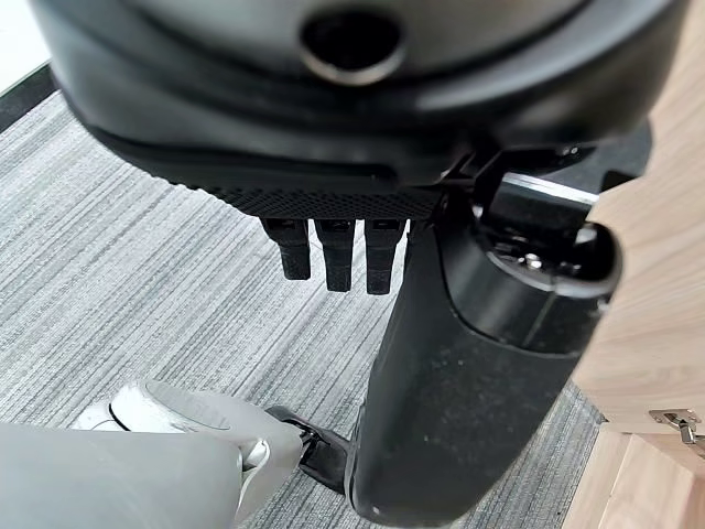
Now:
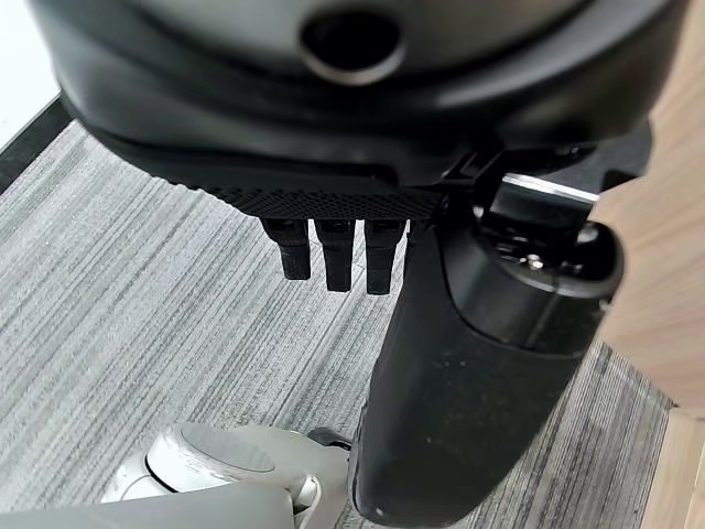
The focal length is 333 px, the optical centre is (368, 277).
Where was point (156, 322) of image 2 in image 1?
[128, 288]
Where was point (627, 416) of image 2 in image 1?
[562, 425]
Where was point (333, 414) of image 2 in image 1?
[291, 395]
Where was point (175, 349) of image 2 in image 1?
[144, 317]
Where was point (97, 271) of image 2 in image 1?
[75, 231]
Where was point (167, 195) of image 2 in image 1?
hidden
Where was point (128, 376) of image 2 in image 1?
[93, 337]
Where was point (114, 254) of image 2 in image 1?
[93, 216]
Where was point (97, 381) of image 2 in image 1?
[61, 339]
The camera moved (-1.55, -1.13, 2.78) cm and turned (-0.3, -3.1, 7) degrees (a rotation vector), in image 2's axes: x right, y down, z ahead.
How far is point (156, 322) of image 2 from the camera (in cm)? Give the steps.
Same point in image 1: (128, 288)
Lens distortion: small
Corrected for the turn = (128, 288) rotated by (0.3, 3.1, -7) degrees = (157, 313)
Shift in y = 313 - 322 = -9 px, too small to triangulate
Depth ≈ 50.8 cm
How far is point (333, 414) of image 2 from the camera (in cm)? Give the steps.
Same point in image 1: (291, 395)
Lens distortion: small
Corrected for the turn = (291, 395) rotated by (0.3, 3.1, -7) degrees = (324, 399)
Shift in y = 399 - 414 = -15 px
Pixels from centre = 399 - 277 = 122 px
Depth = (focal length * move down - pixels from centre * move ahead) / shift = (333 * (-1.13) - 122 * 2.78) / (-15) = (-376.29 - 339.16) / (-15) = -715.45 / (-15) = 47.7 cm
